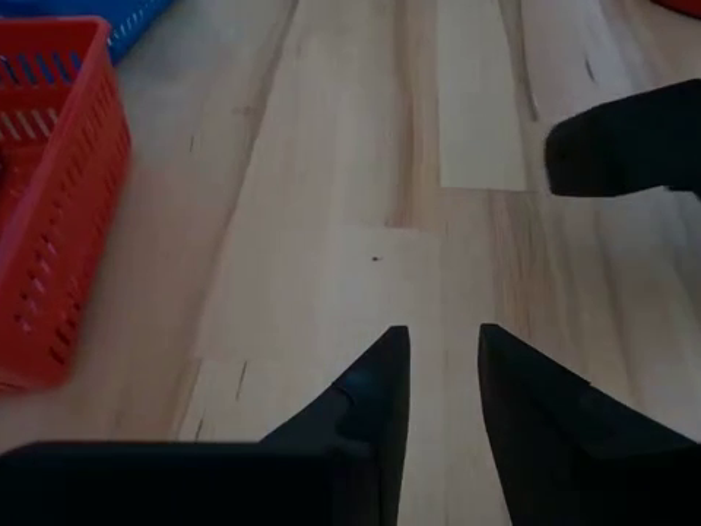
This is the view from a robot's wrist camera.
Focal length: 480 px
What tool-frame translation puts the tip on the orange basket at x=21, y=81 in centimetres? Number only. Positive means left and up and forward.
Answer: [17.5, 5.9, 12.2]
